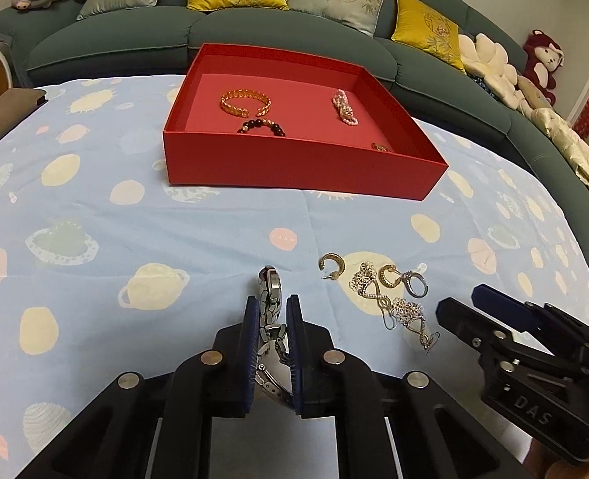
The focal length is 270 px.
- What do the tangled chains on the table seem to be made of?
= Silvery metal
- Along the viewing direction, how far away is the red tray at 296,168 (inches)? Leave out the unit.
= 7.7
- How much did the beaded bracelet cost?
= I can't tell from the photo how much the bracelet cost.
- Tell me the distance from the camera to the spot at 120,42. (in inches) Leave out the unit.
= 21.9
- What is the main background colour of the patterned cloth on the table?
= The cloth is mainly light blue.
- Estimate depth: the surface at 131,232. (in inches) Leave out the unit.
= 6.3
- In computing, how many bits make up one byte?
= Eight bits
